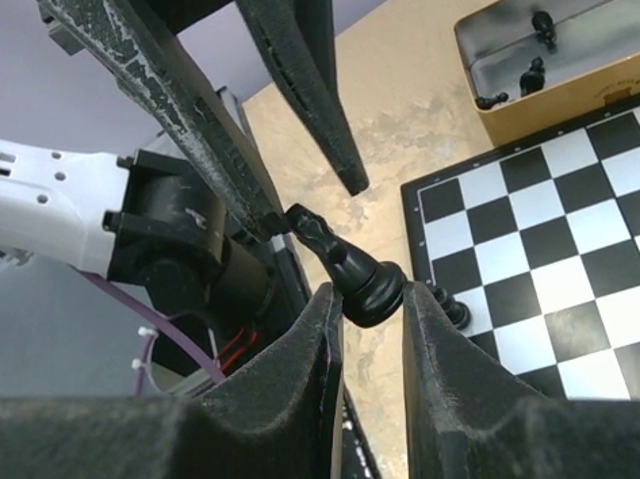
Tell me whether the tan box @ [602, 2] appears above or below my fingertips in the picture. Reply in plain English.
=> The tan box @ [602, 2] appears above the fingertips in the picture.
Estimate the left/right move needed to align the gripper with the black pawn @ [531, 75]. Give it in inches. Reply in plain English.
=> The lateral offset of the black pawn @ [531, 75] from the gripper fingertips is 4.6 in to the right.
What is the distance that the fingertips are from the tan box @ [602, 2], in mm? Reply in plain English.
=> The gap from the gripper tips to the tan box @ [602, 2] is around 427 mm.
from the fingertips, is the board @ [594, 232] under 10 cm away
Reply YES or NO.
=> NO
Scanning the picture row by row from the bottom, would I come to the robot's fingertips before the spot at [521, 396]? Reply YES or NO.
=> NO.
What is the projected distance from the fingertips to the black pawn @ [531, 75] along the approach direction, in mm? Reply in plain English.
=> Along the tool axis, the black pawn @ [531, 75] sits beyond the tool tip by 295 mm.
